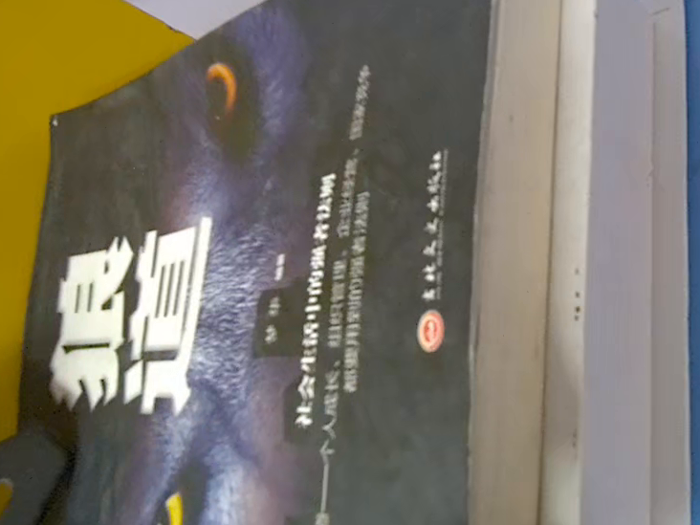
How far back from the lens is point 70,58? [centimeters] 28.7
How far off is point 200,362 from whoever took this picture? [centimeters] 17.3
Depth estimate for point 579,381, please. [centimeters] 10.5
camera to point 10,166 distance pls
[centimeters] 27.2
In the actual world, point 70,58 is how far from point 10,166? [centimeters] 4.6
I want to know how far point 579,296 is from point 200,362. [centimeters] 10.0
